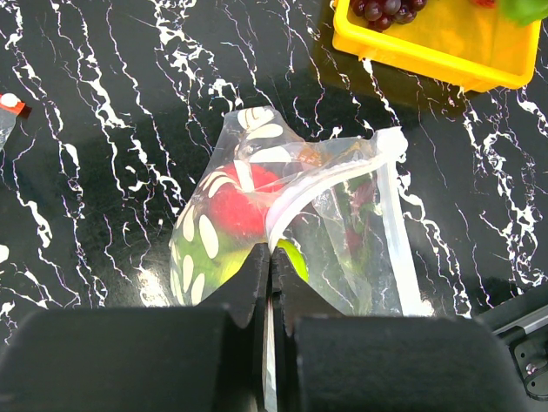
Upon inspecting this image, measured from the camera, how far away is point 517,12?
378 millimetres

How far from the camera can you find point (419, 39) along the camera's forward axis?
443mm

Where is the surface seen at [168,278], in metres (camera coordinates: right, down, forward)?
(-0.119, 0.081, 0.381)

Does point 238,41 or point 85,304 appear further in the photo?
point 238,41

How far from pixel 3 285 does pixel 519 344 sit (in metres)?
0.62

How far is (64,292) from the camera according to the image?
36.4cm

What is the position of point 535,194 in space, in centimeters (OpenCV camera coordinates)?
(36.0, -1.5, 45.9)

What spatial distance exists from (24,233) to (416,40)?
1.716 ft

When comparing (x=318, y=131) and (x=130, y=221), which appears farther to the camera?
(x=318, y=131)

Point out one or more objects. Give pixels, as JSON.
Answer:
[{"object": "red round fruit", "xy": [236, 208]}, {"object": "green apple", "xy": [297, 256]}, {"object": "pale zipper", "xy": [394, 226]}]

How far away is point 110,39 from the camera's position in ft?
1.27

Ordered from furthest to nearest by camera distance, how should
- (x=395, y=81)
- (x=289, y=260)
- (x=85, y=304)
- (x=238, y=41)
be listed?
(x=395, y=81) → (x=238, y=41) → (x=85, y=304) → (x=289, y=260)

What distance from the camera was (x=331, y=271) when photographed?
278 mm

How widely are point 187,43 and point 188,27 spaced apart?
1.9cm

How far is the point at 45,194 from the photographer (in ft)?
1.21

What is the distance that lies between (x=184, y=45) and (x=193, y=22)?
0.03 meters

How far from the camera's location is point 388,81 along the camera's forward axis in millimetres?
436

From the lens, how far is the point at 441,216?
436 millimetres
